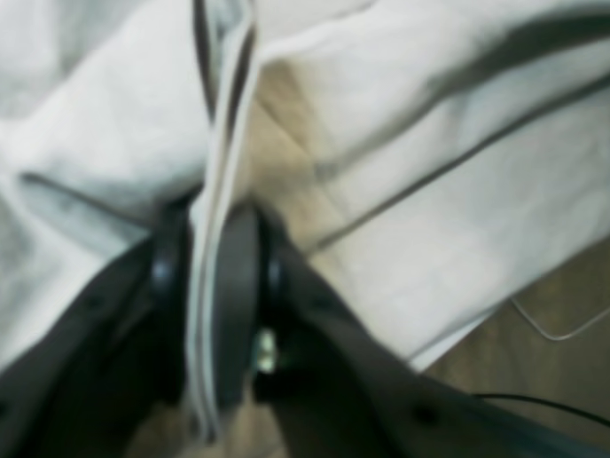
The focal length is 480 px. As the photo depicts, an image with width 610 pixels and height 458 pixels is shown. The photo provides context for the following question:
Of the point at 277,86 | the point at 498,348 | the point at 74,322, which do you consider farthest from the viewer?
the point at 498,348

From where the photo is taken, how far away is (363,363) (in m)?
0.07

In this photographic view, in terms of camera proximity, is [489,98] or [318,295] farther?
[489,98]

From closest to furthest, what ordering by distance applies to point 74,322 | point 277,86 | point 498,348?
point 74,322
point 277,86
point 498,348

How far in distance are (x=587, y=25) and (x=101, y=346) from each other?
23.0cm

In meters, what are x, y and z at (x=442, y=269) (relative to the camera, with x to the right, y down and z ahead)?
(0.054, 0.017, 0.207)

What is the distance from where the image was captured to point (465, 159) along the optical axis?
214 millimetres

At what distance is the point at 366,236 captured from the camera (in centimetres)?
19.6

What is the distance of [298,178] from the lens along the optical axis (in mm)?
182

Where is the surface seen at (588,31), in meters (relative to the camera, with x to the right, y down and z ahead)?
(0.112, -0.079, 0.226)

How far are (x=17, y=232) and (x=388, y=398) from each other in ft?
0.39

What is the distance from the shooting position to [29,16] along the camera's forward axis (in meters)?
0.14

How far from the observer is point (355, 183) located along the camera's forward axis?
0.634ft

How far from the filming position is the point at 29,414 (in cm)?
5.6

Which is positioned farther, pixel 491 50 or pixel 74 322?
pixel 491 50

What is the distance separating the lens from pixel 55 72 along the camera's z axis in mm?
136

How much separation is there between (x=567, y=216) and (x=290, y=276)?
17.5 centimetres

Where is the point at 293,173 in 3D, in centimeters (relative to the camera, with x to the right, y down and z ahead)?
(-0.5, -2.0, 18.1)

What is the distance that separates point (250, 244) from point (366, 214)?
0.348 ft

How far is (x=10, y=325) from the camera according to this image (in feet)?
0.42

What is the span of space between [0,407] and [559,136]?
0.23 m

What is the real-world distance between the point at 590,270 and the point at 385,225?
121.1cm

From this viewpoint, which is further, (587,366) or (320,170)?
(587,366)
